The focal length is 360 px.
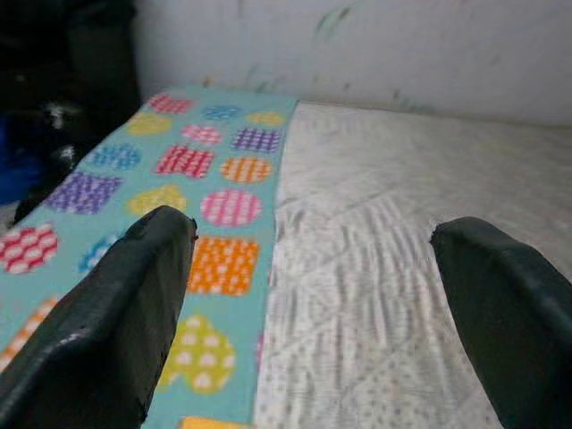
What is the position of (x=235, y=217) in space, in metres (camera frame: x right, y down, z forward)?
(-0.103, 0.013, 0.720)

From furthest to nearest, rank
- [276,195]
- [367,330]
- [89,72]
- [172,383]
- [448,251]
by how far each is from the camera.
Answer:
[89,72]
[276,195]
[367,330]
[172,383]
[448,251]

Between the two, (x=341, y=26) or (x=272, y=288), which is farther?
(x=341, y=26)

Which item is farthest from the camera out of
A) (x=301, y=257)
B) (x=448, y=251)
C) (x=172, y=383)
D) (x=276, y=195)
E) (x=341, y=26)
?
(x=341, y=26)

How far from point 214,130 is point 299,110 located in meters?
0.35

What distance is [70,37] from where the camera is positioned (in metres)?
0.94

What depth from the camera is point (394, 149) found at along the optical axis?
1050 mm

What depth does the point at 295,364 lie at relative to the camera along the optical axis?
1.538 feet

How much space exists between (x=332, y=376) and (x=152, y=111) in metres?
0.93

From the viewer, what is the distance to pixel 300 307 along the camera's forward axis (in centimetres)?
54.5

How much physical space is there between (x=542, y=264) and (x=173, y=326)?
80 millimetres

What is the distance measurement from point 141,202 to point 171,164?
15.6 cm

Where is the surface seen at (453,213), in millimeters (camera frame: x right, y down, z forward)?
(361, 4, 798)

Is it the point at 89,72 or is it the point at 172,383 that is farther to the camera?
the point at 89,72

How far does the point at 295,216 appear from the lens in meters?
0.74

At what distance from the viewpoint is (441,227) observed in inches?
3.96

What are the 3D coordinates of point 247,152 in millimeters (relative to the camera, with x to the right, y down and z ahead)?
(-105, -152, 947)

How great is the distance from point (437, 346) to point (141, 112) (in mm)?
976

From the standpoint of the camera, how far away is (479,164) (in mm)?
1019

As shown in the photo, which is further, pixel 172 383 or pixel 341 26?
pixel 341 26

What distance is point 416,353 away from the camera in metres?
0.49

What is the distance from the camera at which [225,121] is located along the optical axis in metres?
1.09

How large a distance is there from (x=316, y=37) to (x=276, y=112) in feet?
1.00
